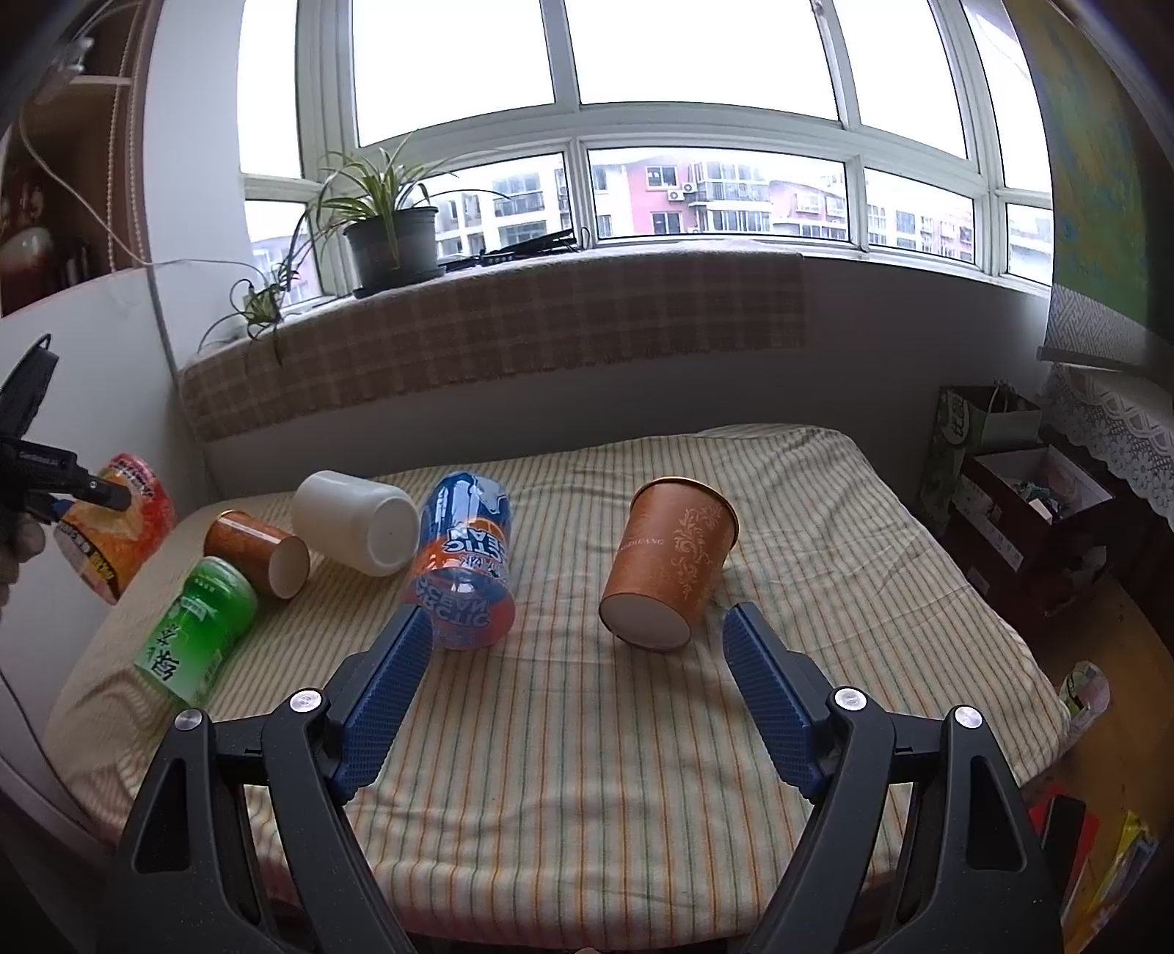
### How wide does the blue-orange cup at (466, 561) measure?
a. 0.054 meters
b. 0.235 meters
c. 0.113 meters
a.

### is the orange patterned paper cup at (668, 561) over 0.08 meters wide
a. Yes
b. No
b.

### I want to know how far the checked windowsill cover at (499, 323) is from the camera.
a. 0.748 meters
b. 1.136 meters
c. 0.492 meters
c.

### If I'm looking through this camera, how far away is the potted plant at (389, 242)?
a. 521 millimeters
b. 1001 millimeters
a.

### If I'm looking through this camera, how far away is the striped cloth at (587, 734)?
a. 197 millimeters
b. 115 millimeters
a.

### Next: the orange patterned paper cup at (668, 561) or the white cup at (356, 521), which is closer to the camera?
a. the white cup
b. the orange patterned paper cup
b.

